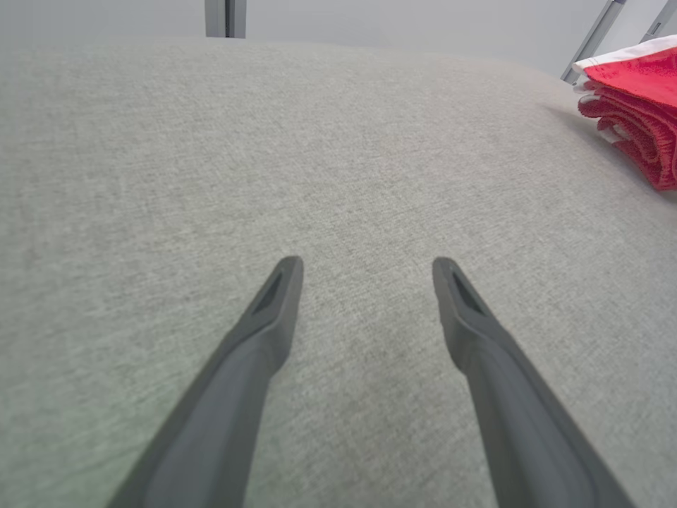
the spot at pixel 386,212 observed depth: 15.5 centimeters
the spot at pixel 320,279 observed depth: 12.6 centimeters
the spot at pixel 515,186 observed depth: 19.7 centimeters
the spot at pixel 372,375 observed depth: 10.8 centimeters
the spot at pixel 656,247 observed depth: 19.6 centimeters
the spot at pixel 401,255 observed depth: 14.1 centimeters
